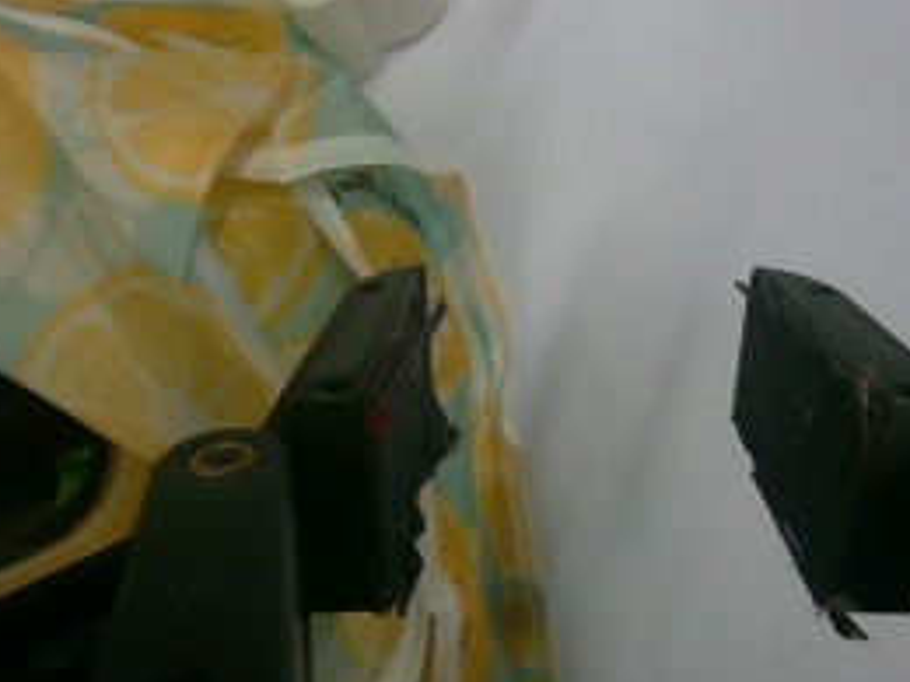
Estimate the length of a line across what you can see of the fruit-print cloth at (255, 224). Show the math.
Physical size ≈ 8.0 cm
Edges: (88, 420), (364, 99)
Size in the image = sqrt((364 - 88)^2 + (420 - 99)^2) = 423 px
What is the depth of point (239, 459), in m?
0.07
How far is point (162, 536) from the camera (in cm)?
6.0
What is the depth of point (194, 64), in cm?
13.6
